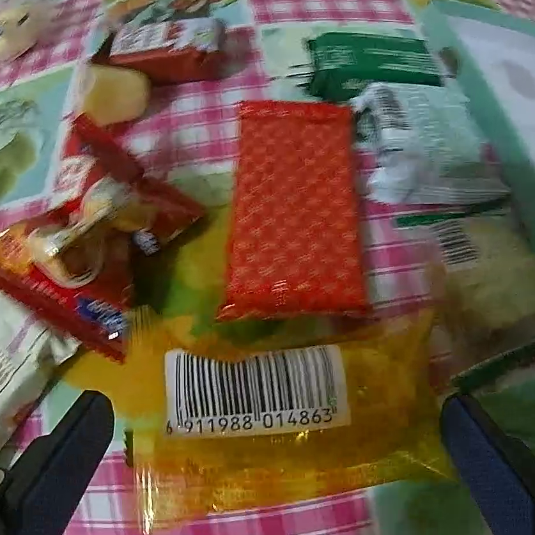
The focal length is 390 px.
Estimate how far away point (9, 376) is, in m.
0.121
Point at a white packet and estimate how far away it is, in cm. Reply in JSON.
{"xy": [0, 356], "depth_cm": 12.4}
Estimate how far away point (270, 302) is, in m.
0.144
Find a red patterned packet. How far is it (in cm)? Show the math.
Pixel: (294, 232)
Endpoints: (232, 211), (357, 206)
Apparent size = √((357 − 232)² + (211 − 206)²) = 125 px
Actual size ≈ 5.2 cm
Depth = focal length × actual size ÷ apparent size = 390 × 5.2 ÷ 125 = 16.2 cm
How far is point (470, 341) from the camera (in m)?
0.134
